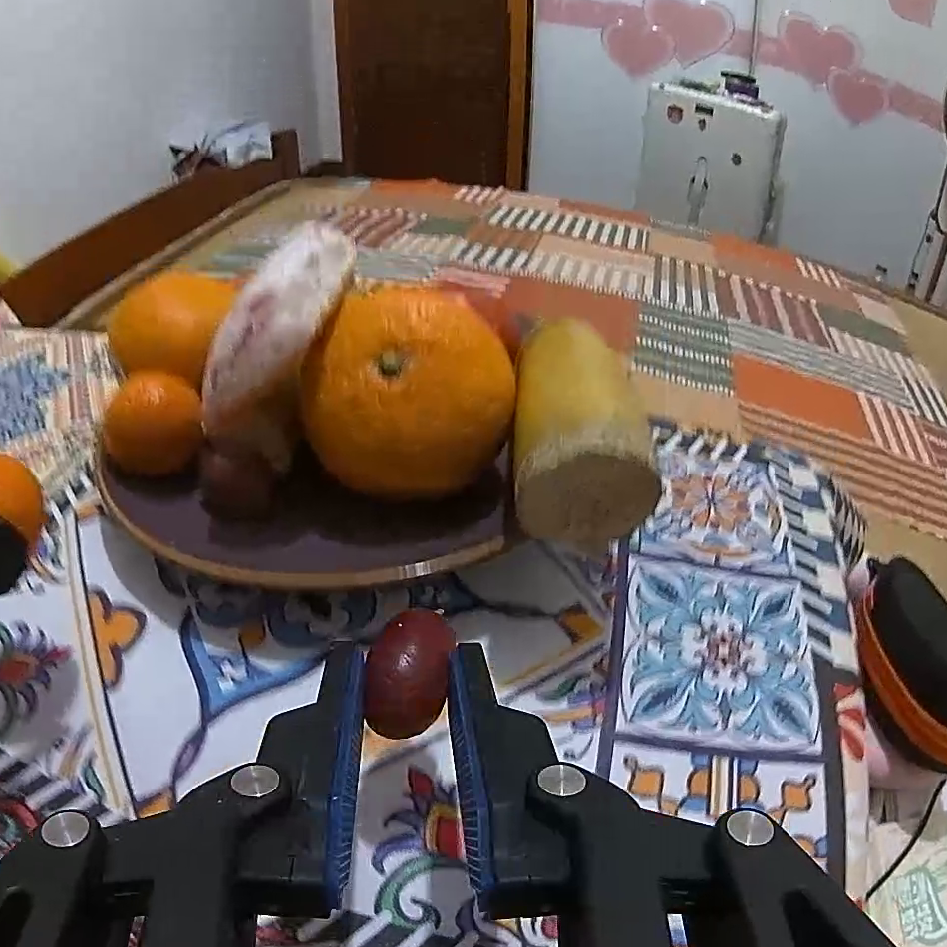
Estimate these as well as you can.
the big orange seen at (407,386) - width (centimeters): 6.1
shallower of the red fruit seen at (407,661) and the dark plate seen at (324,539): red fruit
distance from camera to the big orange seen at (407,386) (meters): 0.165
